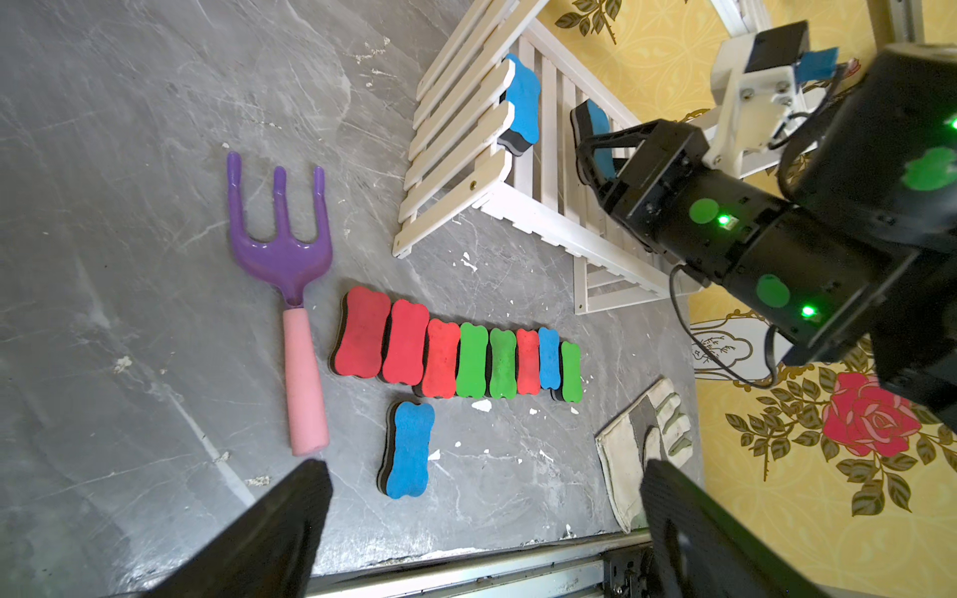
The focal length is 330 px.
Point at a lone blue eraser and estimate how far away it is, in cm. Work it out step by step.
Location: (409, 449)
Edges: (385, 447), (429, 454)
Apparent size = sqrt((429 - 385)^2 + (454 - 447)^2) = 45 px
Physical size: about 3.9 cm
Depth = focal length * physical size / apparent size = 330 * 3.9 / 45 = 28.6 cm
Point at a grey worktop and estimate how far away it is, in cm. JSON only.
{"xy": [129, 155], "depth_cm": 23.2}
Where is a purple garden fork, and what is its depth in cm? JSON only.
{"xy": [283, 243], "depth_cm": 27.3}
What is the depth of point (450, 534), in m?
0.317
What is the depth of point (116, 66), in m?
0.238
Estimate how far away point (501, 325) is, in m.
0.407
